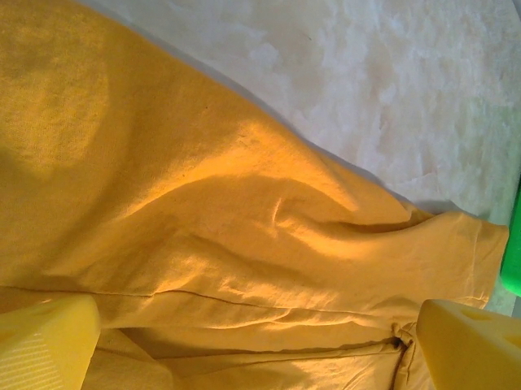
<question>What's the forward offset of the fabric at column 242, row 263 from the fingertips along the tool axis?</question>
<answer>Around 0.088 meters forward.</answer>
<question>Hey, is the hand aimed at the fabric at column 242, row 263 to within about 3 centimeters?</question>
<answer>nope</answer>
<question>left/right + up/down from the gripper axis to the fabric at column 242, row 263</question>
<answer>It's 0.009 meters left and 0.050 meters down in the gripper's frame.</answer>
